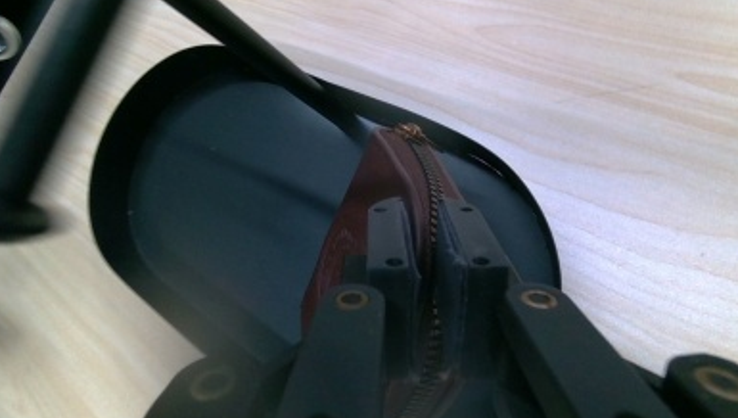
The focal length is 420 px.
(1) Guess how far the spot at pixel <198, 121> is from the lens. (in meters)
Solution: 0.289 meters.
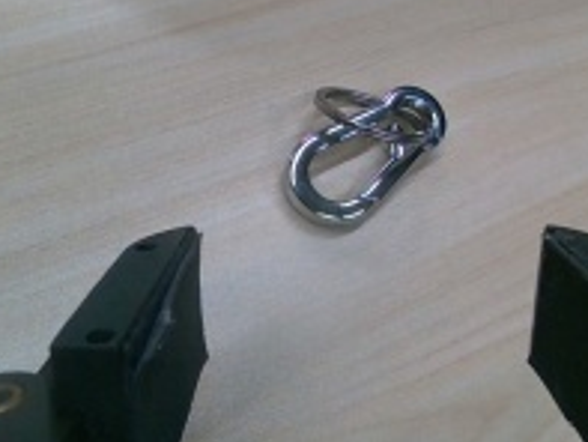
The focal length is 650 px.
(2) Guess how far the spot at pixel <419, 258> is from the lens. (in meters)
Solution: 0.159 meters.
